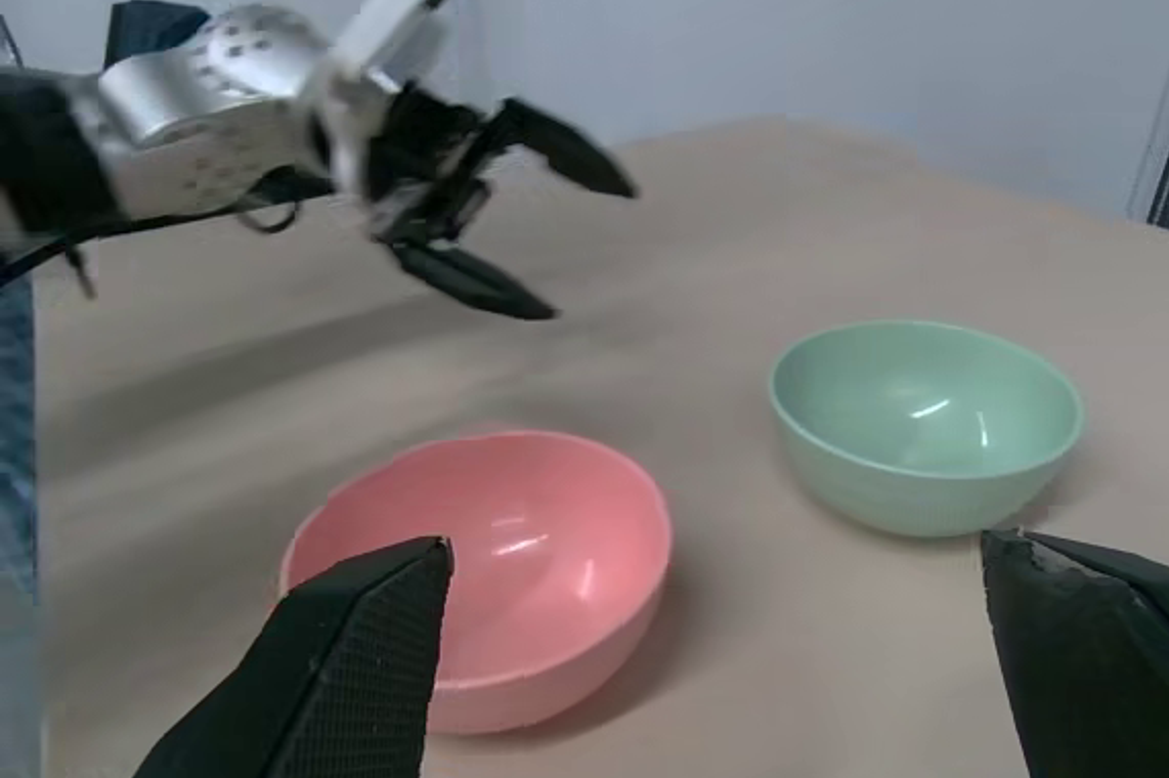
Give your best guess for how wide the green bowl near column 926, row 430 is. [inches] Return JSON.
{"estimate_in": 4.6}
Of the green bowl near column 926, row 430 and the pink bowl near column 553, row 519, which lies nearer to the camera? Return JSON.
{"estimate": "pink bowl"}
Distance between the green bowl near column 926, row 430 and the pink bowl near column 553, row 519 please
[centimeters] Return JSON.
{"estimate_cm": 19.0}
